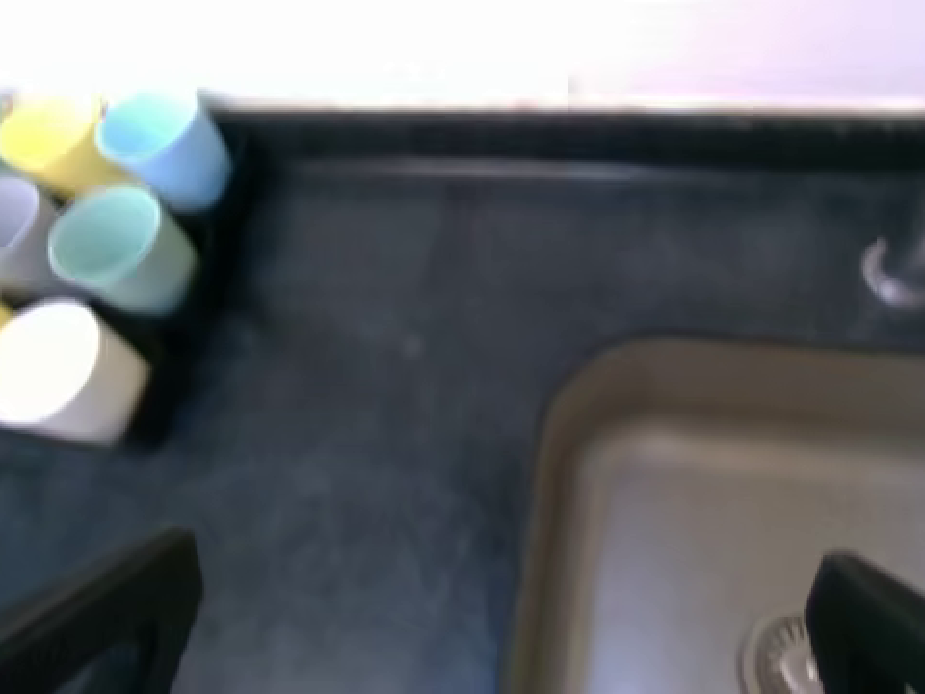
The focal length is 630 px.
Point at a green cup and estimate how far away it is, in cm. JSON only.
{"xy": [124, 253], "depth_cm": 41.8}
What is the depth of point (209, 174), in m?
0.462
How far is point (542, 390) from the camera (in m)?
0.401
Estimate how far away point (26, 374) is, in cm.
36.1
